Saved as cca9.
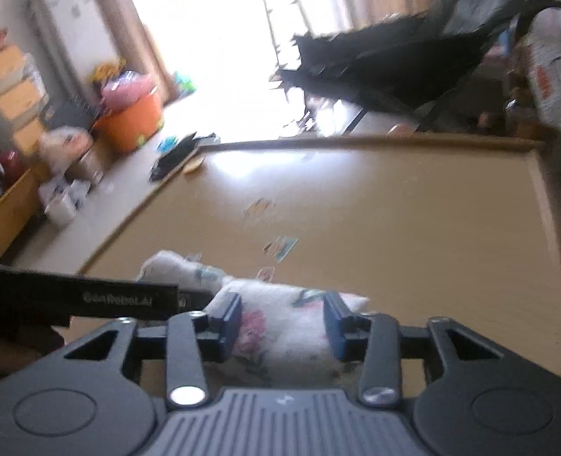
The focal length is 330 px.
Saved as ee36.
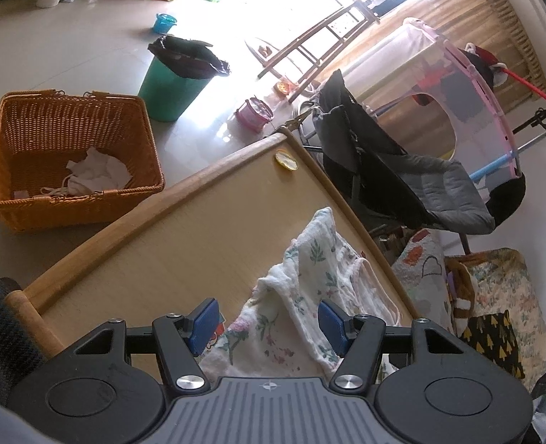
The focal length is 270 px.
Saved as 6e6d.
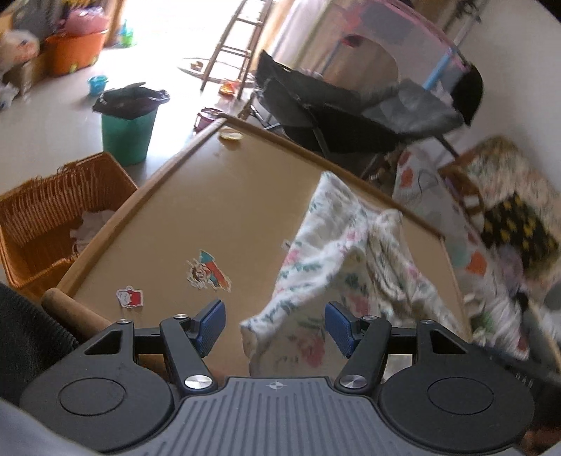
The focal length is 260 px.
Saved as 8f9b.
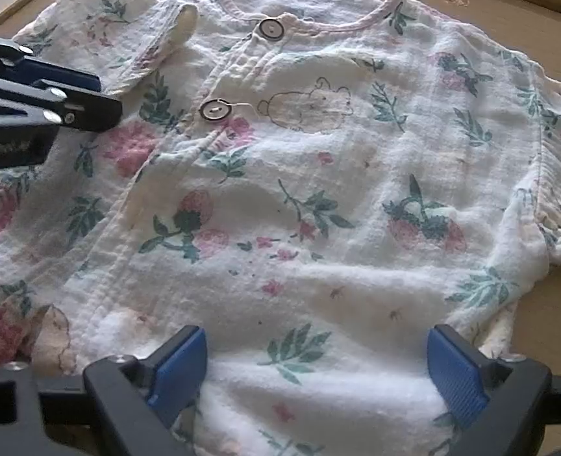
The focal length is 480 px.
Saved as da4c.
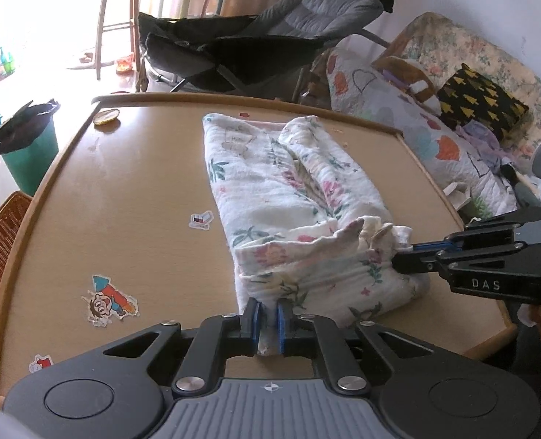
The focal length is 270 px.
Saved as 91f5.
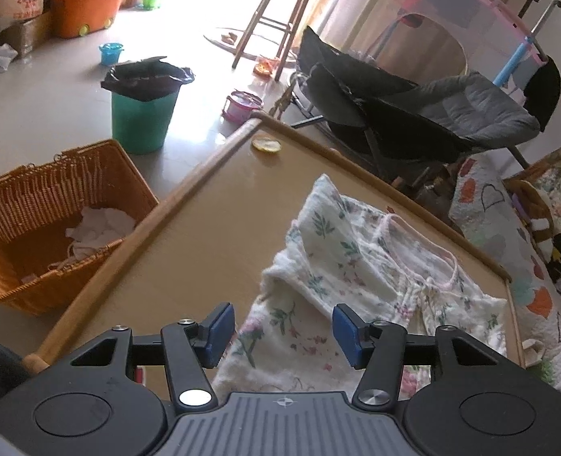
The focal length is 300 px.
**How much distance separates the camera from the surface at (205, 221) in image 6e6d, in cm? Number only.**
24

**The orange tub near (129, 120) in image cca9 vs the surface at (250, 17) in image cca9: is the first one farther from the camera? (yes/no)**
No

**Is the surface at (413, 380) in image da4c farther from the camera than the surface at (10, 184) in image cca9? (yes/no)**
No

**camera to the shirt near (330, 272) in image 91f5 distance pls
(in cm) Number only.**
25

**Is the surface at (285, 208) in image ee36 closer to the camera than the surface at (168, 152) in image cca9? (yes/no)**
Yes

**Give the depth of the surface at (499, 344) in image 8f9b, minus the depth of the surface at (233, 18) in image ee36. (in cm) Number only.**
-190

